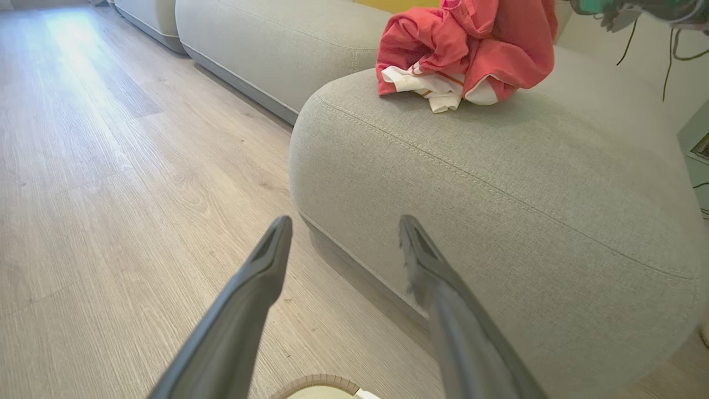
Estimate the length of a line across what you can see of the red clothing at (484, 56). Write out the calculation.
Real size ≈ 21.4 cm
Edge pixels: (376, 56), (554, 56)
Size in the image = 554 − 376 = 178 px
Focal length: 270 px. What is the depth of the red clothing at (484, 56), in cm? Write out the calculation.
Distance = focal length × real size ÷ size in the image = 270 × 21.4 ÷ 178 = 32.5 cm
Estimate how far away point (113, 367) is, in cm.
39.5
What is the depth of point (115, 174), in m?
0.71
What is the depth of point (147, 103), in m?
1.02
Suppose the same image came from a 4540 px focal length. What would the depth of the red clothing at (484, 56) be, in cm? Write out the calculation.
Distance = focal length × real size ÷ size in the image = 4540 × 21.4 ÷ 178 = 545.8 cm
